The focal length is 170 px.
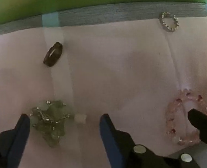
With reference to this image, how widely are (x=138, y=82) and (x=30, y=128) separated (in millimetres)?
99

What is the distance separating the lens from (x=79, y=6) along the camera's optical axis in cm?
14.4

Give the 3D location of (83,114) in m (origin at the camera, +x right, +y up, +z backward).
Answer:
(-0.016, -0.025, -0.133)

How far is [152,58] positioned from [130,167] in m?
0.107

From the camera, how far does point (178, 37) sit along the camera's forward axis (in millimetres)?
161

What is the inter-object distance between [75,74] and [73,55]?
0.053 feet

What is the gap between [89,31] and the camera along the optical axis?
0.144m

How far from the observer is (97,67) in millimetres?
141

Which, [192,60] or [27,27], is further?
[192,60]

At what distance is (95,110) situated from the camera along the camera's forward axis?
0.135 metres

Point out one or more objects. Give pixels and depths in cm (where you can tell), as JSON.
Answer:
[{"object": "green pendant", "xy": [50, 122], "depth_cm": 12.7}, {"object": "dark ring", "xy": [53, 53]}]

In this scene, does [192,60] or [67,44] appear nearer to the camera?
[67,44]

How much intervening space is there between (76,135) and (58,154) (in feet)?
0.072

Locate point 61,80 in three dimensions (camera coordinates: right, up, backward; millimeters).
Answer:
(-35, 3, -134)

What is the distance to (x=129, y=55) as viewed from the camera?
0.483ft

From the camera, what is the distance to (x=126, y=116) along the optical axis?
13.8 centimetres

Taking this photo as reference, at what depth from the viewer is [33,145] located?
12.1 cm

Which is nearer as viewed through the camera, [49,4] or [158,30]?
[49,4]
